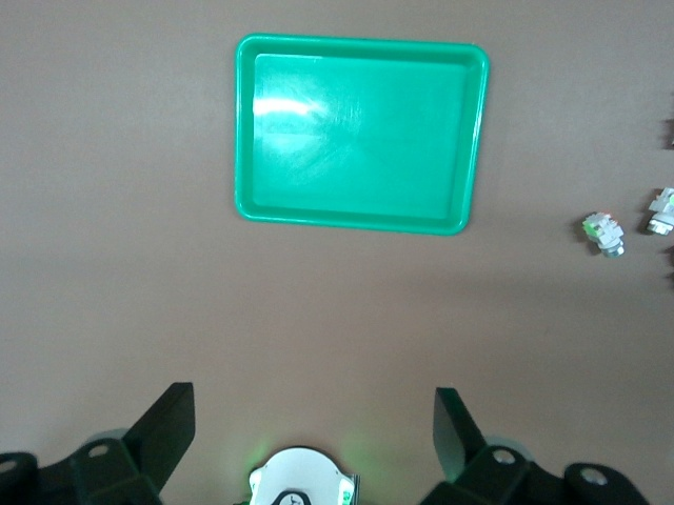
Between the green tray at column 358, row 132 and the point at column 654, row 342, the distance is 0.56 m.
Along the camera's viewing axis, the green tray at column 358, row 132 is 0.58 m out.
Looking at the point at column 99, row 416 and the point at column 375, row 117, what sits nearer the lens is the point at column 375, row 117.
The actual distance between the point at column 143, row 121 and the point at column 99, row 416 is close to 0.53 m.
